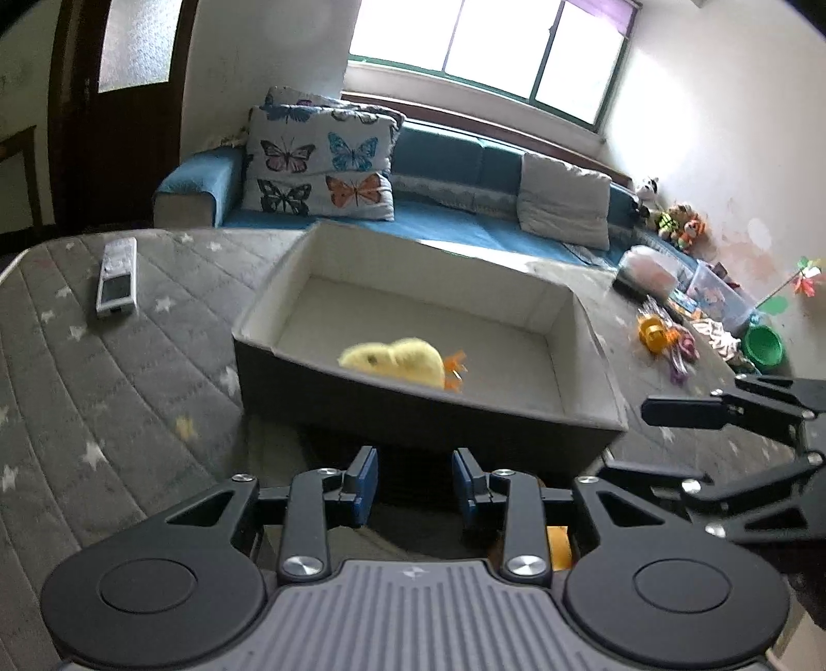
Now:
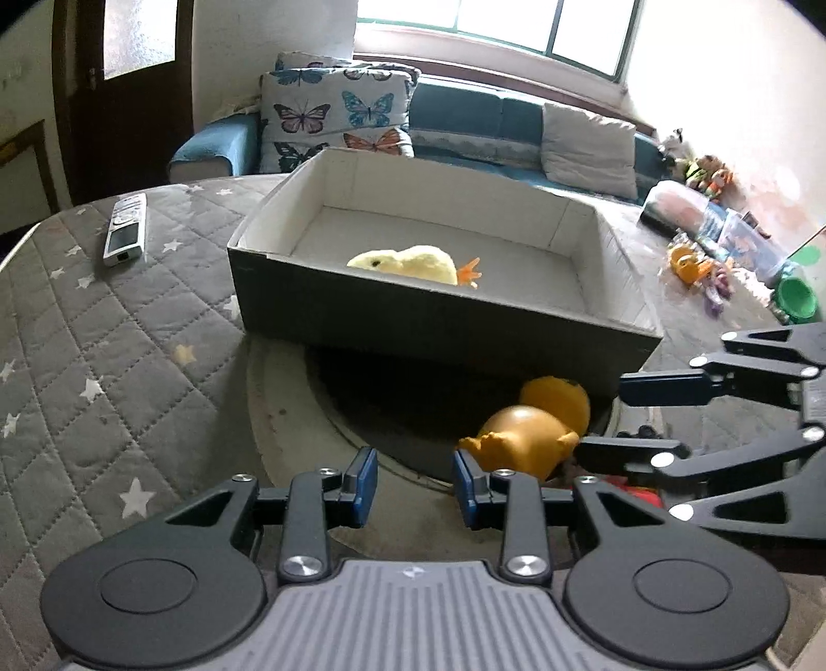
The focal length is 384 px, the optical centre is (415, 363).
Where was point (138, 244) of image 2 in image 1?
[131, 299]
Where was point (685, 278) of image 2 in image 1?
[653, 348]
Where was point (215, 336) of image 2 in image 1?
[214, 412]
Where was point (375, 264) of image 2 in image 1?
[371, 361]
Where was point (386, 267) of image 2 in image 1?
[382, 366]
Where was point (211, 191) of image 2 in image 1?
[202, 244]
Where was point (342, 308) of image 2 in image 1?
[340, 402]
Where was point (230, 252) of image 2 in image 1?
[236, 341]
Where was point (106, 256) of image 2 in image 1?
[99, 308]
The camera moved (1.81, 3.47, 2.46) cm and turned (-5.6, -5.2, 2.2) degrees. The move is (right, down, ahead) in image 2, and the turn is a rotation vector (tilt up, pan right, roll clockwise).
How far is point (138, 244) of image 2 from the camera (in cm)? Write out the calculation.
In image 1: (131, 299)
Lens distortion: too large to triangulate
Depth ~ 29.3 cm
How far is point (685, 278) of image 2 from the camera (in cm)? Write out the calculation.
In image 1: (653, 348)
Lens distortion: too large to triangulate
Depth ~ 42.3 cm
